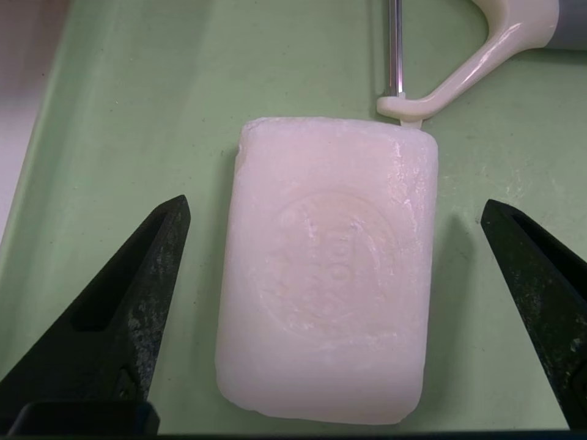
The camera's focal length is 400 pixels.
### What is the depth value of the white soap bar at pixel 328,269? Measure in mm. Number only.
109

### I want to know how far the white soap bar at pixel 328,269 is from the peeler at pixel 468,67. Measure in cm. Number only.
8.4

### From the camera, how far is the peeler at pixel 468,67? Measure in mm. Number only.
130

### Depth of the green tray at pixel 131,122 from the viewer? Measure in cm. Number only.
14.3

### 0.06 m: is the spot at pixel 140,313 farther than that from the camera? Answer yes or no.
Yes

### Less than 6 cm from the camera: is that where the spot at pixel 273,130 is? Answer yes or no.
No

